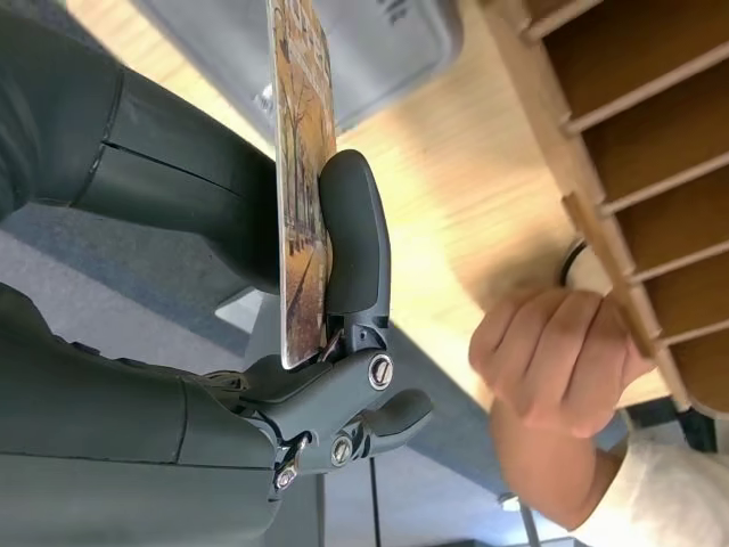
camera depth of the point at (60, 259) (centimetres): 131.5
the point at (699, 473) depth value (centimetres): 50.6
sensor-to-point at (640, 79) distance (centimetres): 12.3
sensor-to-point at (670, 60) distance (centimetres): 12.1
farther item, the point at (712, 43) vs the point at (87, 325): point at (87, 325)
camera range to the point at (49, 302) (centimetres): 145.6
